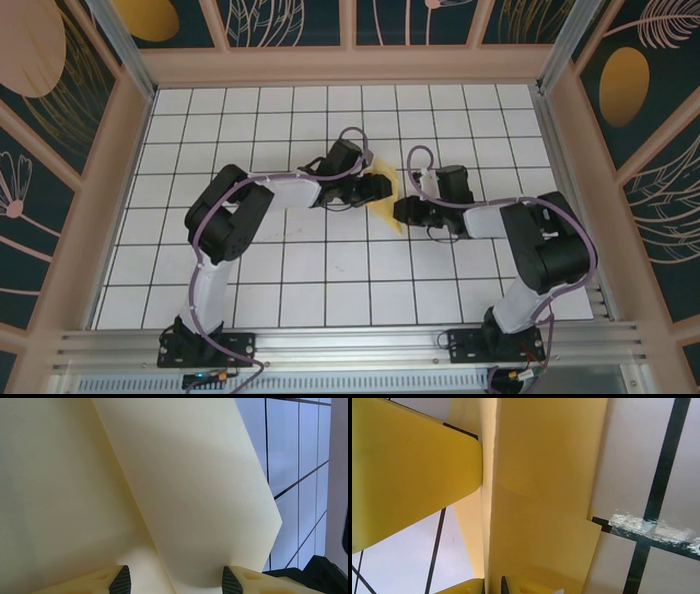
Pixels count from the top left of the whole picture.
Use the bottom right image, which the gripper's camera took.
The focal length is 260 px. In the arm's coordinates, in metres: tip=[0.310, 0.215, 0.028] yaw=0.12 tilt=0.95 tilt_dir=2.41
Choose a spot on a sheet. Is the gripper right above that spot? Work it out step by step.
Sheet: pixel (549, 453)
Going straight down, the gripper lands at: (495, 592)
Gap right in the image ~ 0.019 m
Gap up in the image ~ 0.049 m
Image right, in the arm's axes = (cos(yaw), sin(yaw)) = (cos(0.12), sin(0.12)) = (0.993, 0.120)
Image up, in the arm's axes = (-sin(yaw), cos(yaw)) = (-0.120, 0.993)
Move = gap right * image right + gap up * image up = 0.019 * (0.993, 0.120) + 0.049 * (-0.120, 0.993) = (0.013, 0.051) m
New position = tip + move = (0.310, 0.215) + (0.013, 0.051) = (0.323, 0.266) m
Distance to move = sqrt(0.013**2 + 0.051**2) = 0.053 m
Lined up (within 0.02 m)? 0.053 >= 0.02, so no
